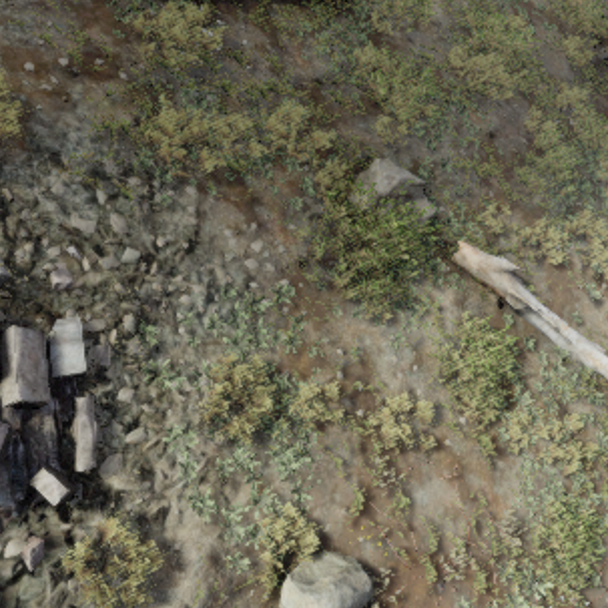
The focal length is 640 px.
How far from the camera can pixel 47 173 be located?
753 cm

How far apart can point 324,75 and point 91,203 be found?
4.45 m

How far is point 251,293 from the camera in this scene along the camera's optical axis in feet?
27.5

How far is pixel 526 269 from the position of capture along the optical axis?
10.1m

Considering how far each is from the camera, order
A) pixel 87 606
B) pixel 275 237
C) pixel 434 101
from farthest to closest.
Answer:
pixel 434 101, pixel 275 237, pixel 87 606

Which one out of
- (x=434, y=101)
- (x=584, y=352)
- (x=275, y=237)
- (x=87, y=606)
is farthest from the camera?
(x=434, y=101)

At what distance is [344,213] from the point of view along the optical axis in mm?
8922

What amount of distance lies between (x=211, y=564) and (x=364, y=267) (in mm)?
3861

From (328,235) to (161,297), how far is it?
2545 millimetres

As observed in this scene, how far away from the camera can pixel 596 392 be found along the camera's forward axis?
31.5 ft

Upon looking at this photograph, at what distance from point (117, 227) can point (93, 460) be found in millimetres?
2552

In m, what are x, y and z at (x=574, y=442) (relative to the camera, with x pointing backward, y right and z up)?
(-9.17, 3.99, -2.00)

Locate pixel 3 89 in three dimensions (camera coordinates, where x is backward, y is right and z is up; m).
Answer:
(-7.41, -3.22, 2.40)

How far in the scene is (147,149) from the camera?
27.3ft

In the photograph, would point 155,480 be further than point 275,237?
No

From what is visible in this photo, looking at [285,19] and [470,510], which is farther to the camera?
[285,19]

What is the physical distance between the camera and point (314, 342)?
338 inches

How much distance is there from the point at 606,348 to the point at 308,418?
5.27 meters

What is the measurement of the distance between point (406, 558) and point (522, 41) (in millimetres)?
9583

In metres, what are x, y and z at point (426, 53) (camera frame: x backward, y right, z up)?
(-10.86, 2.20, 4.51)

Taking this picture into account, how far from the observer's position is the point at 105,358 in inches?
288

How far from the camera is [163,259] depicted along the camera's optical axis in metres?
8.03

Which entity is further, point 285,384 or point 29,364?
point 285,384
